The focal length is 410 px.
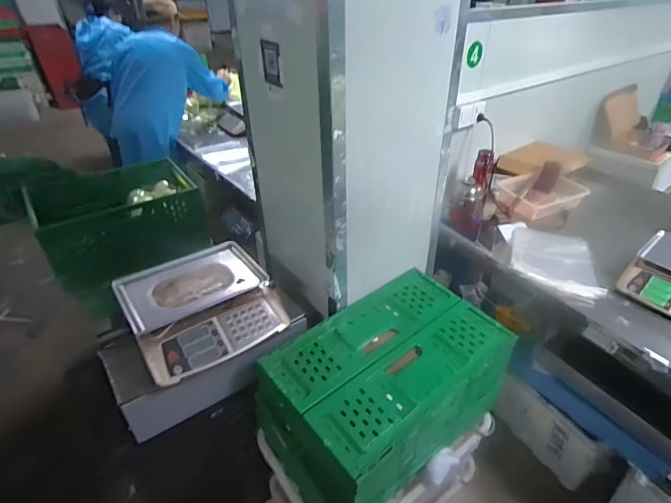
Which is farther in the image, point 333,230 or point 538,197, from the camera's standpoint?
point 538,197

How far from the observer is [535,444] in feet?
5.429

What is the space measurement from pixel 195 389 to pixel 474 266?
122.4cm

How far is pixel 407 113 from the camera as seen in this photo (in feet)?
3.485

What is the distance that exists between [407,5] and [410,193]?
1.650 ft

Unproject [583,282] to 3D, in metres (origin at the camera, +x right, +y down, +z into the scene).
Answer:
(0.910, 0.114, 1.438)

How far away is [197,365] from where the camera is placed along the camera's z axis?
1.043 meters

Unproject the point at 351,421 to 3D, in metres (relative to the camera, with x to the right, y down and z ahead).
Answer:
(0.039, 0.392, 0.954)

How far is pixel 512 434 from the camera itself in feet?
5.685

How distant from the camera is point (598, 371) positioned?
134.4 cm

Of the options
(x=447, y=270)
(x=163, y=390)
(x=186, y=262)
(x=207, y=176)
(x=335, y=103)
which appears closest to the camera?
(x=335, y=103)

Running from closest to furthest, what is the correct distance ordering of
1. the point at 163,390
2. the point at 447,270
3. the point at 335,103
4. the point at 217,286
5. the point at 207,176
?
the point at 335,103 < the point at 163,390 < the point at 217,286 < the point at 447,270 < the point at 207,176

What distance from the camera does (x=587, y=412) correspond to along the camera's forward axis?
1438mm

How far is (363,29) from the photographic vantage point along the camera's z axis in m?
0.856

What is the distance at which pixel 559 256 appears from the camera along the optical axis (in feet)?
4.981

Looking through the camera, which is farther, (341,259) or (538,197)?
(538,197)

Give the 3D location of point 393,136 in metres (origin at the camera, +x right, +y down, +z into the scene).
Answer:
(0.156, -0.305, 1.087)

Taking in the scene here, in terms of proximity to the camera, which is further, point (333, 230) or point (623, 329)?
point (623, 329)

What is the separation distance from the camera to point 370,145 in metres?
1.058

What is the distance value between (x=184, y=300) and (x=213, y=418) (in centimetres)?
37.0

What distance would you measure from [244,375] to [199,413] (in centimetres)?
15.9

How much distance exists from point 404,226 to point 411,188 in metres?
0.134

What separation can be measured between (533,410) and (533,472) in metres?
0.267
